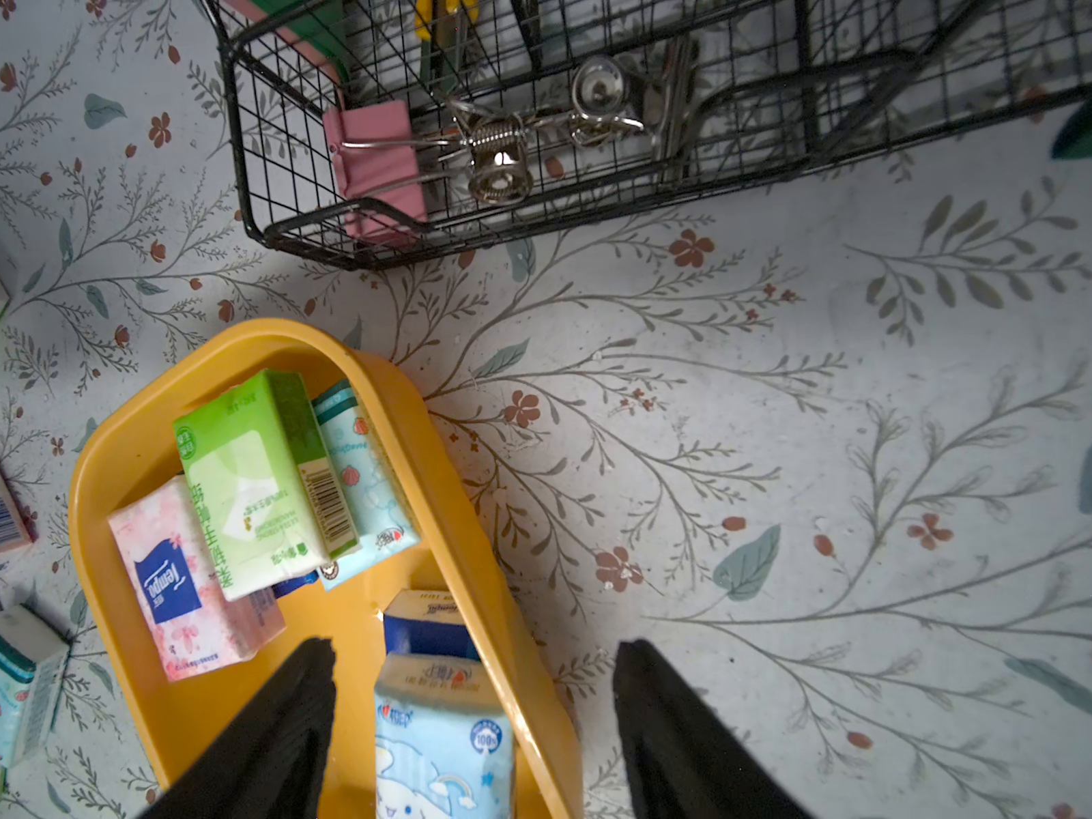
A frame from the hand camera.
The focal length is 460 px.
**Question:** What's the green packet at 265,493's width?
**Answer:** roughly 5.6 cm

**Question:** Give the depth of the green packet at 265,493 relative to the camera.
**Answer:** roughly 17.8 cm

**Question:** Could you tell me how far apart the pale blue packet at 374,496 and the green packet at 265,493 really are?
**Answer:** roughly 4.4 cm

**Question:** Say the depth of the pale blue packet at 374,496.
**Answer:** roughly 20.1 cm

